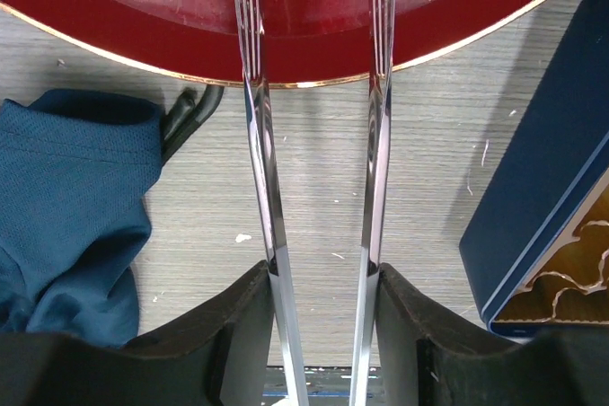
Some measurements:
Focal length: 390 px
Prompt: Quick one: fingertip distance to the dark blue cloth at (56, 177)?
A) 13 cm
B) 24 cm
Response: A

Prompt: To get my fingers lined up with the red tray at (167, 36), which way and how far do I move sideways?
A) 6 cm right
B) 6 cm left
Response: B

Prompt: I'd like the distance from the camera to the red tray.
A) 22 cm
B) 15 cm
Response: B

